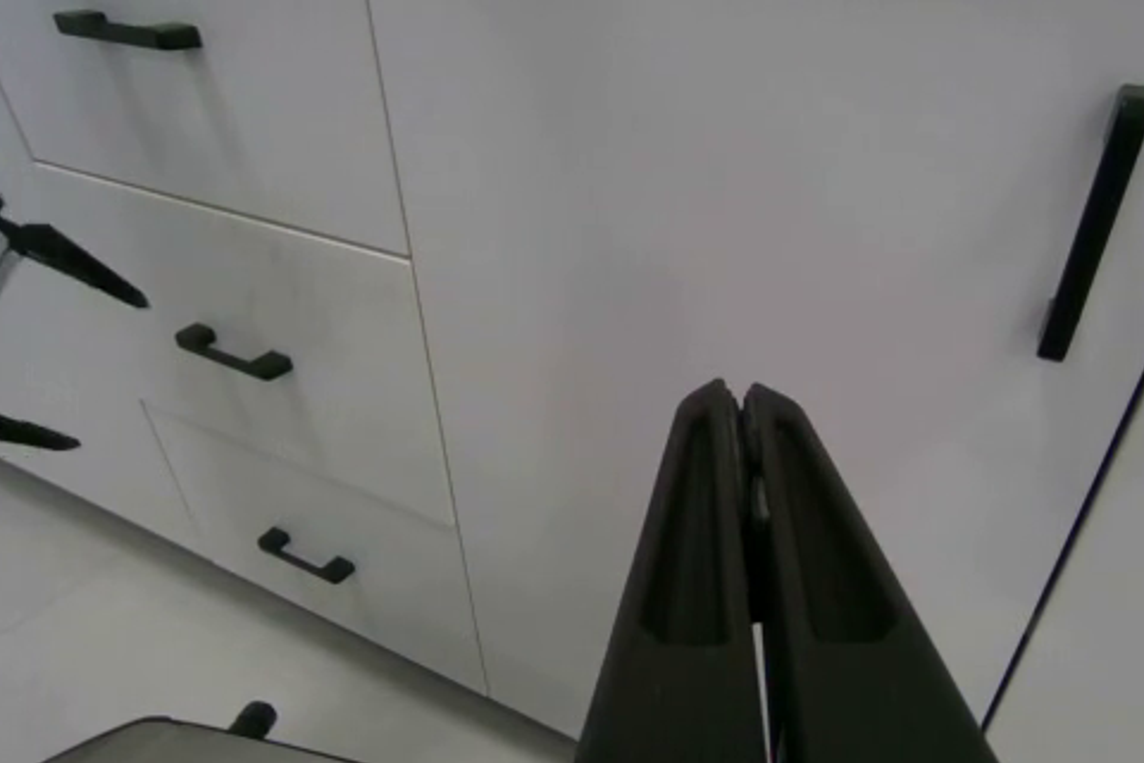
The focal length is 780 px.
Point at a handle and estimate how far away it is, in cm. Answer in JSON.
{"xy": [1135, 96], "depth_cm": 23.9}
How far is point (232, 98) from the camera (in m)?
0.45
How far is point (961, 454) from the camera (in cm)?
36.0
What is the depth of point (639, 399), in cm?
43.6
